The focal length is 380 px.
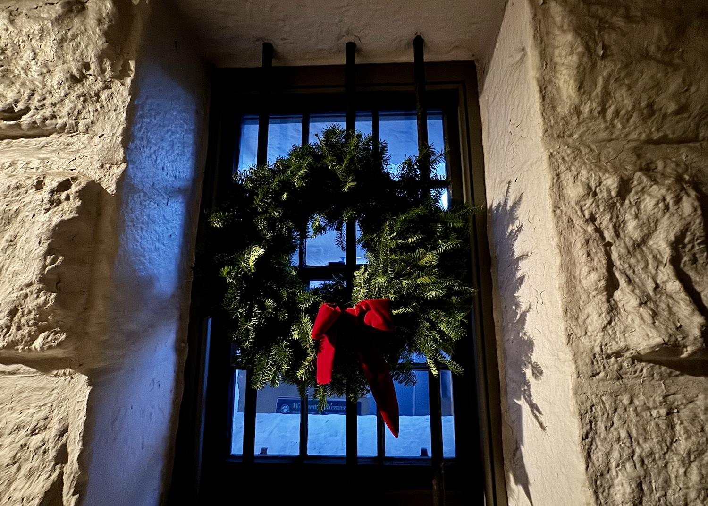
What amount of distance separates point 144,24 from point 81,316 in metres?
0.79

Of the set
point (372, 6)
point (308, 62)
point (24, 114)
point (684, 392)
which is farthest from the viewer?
point (308, 62)

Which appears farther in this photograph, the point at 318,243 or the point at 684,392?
the point at 318,243

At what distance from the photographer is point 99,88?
3.21ft

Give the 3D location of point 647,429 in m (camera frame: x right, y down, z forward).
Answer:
(0.58, 0.35, 0.75)

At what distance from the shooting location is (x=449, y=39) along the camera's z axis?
1.28 meters

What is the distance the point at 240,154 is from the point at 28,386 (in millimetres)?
955

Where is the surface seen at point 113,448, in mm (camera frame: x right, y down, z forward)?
(-577, 468, 897)

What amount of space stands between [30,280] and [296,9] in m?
1.05

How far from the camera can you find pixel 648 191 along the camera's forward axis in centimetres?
81

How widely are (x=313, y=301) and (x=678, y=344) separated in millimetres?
784

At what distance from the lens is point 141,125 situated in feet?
3.31

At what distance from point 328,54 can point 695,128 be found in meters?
1.10

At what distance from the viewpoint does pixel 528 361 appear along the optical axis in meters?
0.95

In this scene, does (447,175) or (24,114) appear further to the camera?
(447,175)

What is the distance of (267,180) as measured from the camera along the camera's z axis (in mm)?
1041

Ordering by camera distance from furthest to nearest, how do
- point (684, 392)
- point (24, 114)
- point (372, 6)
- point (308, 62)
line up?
point (308, 62)
point (372, 6)
point (24, 114)
point (684, 392)

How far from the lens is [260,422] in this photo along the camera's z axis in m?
1.27

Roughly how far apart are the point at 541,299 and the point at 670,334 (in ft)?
0.79

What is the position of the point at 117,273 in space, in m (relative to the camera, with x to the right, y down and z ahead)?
(-0.57, 0.05, 0.91)

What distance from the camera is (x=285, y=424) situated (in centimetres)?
127

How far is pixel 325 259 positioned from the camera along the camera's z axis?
1.32 metres

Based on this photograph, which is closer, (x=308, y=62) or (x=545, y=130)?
(x=545, y=130)
